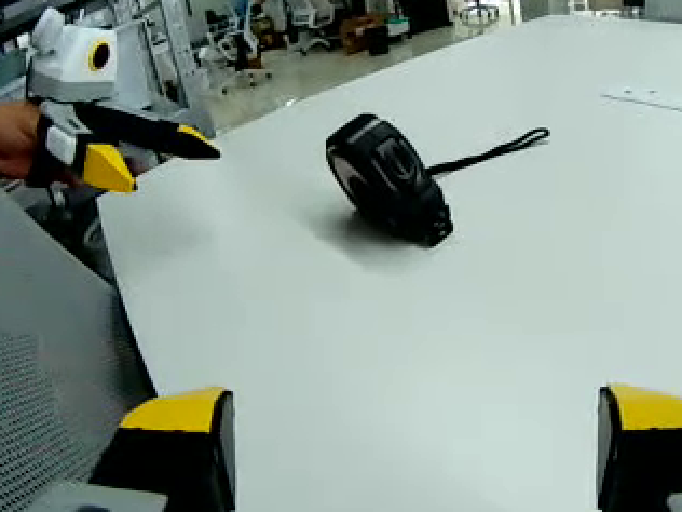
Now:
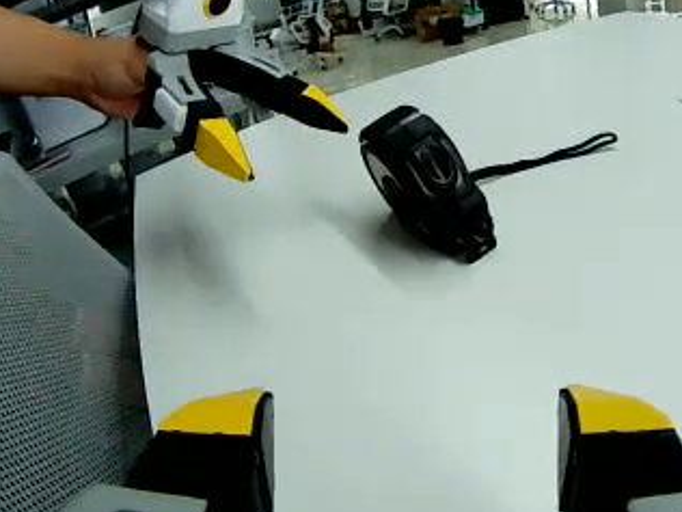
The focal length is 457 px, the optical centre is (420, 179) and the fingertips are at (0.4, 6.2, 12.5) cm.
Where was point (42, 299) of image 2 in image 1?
[39, 315]
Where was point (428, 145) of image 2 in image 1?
[390, 146]
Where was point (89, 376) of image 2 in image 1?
[92, 385]
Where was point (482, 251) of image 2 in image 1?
[441, 235]
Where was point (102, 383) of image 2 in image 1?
[105, 390]
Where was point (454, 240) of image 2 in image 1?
[417, 228]
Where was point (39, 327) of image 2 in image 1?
[42, 341]
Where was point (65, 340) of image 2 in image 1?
[68, 351]
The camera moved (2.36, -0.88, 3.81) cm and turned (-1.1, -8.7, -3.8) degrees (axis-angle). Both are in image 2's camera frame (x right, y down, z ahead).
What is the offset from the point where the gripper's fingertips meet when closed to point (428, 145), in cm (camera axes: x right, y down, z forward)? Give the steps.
In image 1: (390, 146)
Lens distortion: small
Without the rotation = (390, 146) rotated by (1.1, 8.7, 3.8) degrees = (462, 137)
Disparity in x = 462 − 428 = 34 px
Pixels from centre = 462 − 420 = 42 px
Depth = (focal length × move right − pixels from centre × move ahead) ÷ disparity = (457 × 2.36 − 42 × 3.81) ÷ 34 = (1078.52 − 160.02) ÷ 34 = 918.5 ÷ 34 = 27.0 cm
Right of the camera = (x − centre x) × depth ÷ focal length = (428 − 420) × 27.0 ÷ 457 = 0.5 cm
Down from the camera = (y − centre y) × depth ÷ focal length = (145 − 179) × 27.0 ÷ 457 = -2.0 cm
From the fingertips = (right, down, depth) − fingertips = (0.5, -2.0, 27.0) − (0.4, 6.2, 12.5) = (0.1, -8.2, 14.5) cm
Between the fingers? no
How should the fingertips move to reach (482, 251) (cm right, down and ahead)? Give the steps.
In image 1: (441, 235)
Lens distortion: small
Without the rotation = (441, 235) rotated by (1.1, 8.7, 3.8) degrees = (508, 231)
Disparity in x = 508 − 482 = 26 px
Pixels from centre = 508 − 420 = 88 px
Depth = (focal length × move right − pixels from centre × move ahead) ÷ disparity = (457 × 2.36 − 88 × 3.81) ÷ 26 = (1078.52 − 335.28) ÷ 26 = 743.24 ÷ 26 = 28.6 cm
Right of the camera = (x − centre x) × depth ÷ focal length = (482 − 420) × 28.6 ÷ 457 = 3.9 cm
Down from the camera = (y − centre y) × depth ÷ focal length = (251 − 179) × 28.6 ÷ 457 = 4.5 cm
From the fingertips = (right, down, depth) − fingertips = (3.9, 4.5, 28.6) − (0.4, 6.2, 12.5) = (3.5, -1.7, 16.1) cm
Between the fingers? no
